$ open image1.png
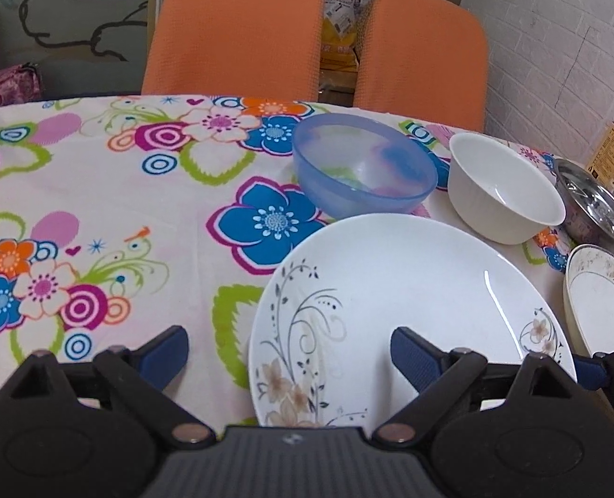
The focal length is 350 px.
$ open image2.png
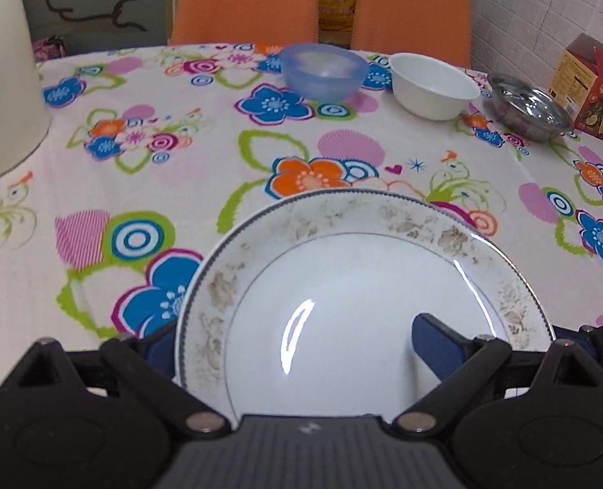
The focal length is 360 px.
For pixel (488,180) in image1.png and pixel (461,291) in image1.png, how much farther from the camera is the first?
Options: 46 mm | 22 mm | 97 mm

97 mm

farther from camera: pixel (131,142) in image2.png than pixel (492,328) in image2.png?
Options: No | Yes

Yes

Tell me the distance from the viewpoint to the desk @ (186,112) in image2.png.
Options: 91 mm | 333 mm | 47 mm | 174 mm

333 mm

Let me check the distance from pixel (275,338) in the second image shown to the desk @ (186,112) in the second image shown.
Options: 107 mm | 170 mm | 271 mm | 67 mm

271 mm

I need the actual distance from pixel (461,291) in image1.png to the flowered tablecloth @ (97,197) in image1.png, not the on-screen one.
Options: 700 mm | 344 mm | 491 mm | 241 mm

241 mm

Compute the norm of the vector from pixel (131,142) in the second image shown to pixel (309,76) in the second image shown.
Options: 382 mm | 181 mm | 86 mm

181 mm

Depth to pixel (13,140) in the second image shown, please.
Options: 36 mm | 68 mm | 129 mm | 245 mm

245 mm

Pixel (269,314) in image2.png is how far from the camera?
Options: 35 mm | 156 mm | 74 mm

156 mm

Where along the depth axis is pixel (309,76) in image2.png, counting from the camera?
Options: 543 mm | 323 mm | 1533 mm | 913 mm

323 mm

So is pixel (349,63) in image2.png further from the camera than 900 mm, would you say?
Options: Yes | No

No

